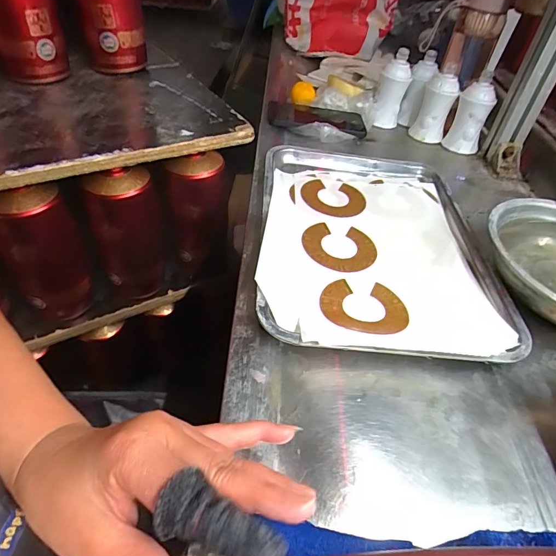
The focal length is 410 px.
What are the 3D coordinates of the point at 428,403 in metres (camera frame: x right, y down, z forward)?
(0.125, 0.105, 0.335)

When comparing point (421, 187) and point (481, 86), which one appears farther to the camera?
point (481, 86)

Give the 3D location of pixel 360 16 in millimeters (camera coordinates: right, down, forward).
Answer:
(185, -582, 909)

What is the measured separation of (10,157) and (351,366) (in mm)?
371

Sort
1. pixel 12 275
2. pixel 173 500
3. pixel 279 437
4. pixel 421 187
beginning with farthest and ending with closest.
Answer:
pixel 421 187 > pixel 12 275 > pixel 279 437 > pixel 173 500

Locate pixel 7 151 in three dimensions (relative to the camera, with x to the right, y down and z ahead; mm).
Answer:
(-259, -121, 393)

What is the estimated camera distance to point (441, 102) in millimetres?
680

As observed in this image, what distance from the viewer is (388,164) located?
1.958 ft

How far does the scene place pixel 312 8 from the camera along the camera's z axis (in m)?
0.922

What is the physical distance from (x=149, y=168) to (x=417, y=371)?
0.369 metres

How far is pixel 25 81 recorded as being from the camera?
0.502 meters

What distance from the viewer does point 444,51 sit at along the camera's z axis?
69.6 cm

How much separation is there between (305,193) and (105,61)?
0.317m

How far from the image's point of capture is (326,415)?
31.3 cm

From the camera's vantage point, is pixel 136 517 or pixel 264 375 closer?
pixel 136 517

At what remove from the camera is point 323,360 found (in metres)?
0.350

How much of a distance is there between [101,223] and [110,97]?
160 mm

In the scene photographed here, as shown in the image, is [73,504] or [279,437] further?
[279,437]

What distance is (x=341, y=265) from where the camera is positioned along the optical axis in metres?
0.437

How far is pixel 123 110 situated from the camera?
476 millimetres

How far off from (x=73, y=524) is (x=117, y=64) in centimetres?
54.3

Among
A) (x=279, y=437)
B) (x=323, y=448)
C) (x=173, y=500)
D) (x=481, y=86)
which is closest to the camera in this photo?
(x=173, y=500)

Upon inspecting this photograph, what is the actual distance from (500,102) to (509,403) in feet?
1.733
